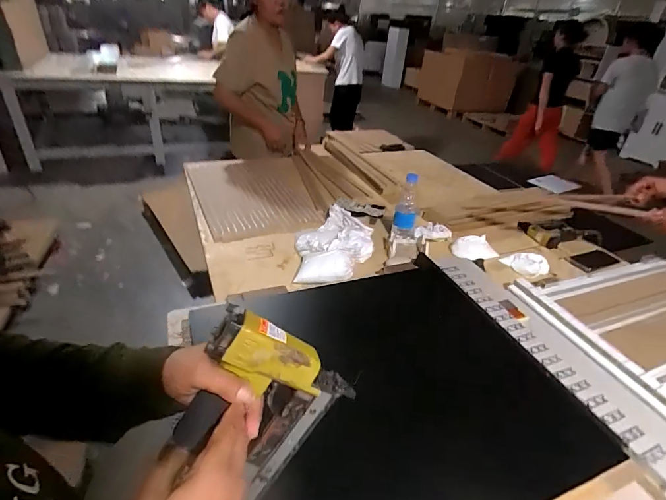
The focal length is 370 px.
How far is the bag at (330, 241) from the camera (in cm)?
104.6
